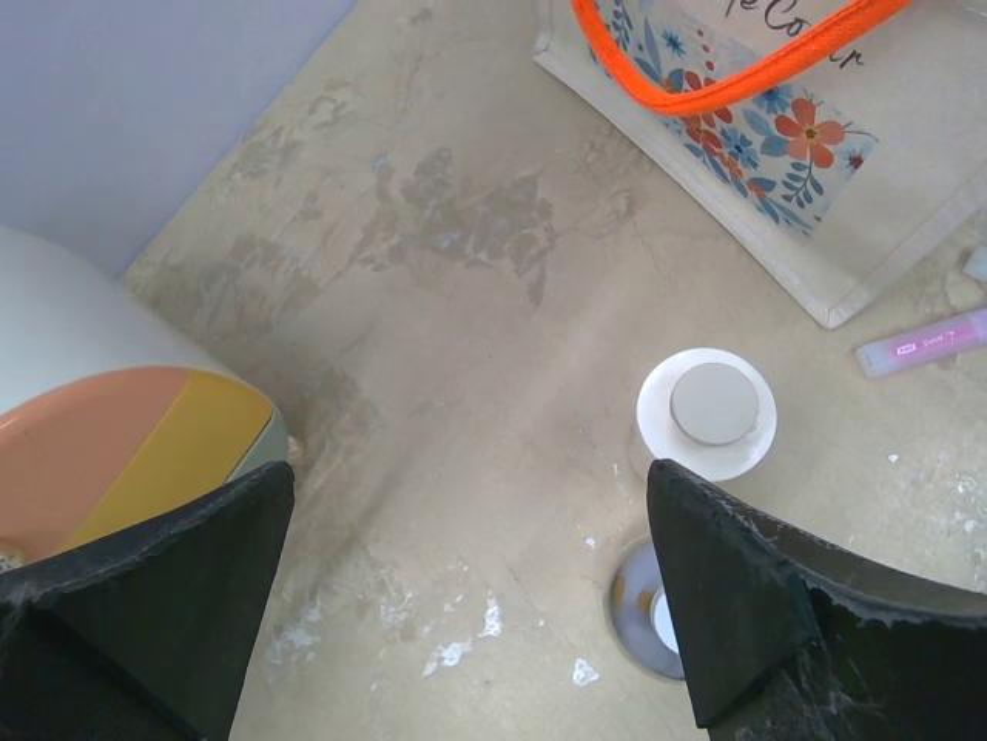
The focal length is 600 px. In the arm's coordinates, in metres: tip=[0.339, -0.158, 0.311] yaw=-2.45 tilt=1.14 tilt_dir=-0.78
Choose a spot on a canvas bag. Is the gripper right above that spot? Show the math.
Canvas bag: at (824, 130)
Where the gripper would land: (568, 532)
Gap right in the image ≈ 0.156 m
Gap up in the image ≈ 0.199 m
Image right, in the arm's axes = (cos(yaw), sin(yaw)) = (cos(-2.45), sin(-2.45)) = (-0.770, -0.638)
Image up, in the arm's axes = (-sin(yaw), cos(yaw)) = (0.638, -0.770)
Move = gap right × image right + gap up × image up = 0.156 × (-0.770, -0.638) + 0.199 × (0.638, -0.770) = (0.007, -0.253) m
Target = tip + move = (0.339, -0.158) + (0.007, -0.253) = (0.346, -0.411) m
Distance to move = √(0.007² + (-0.253)²) = 0.253 m
Lined up (within 0.02 m)? 0.253 ≥ 0.02, so no
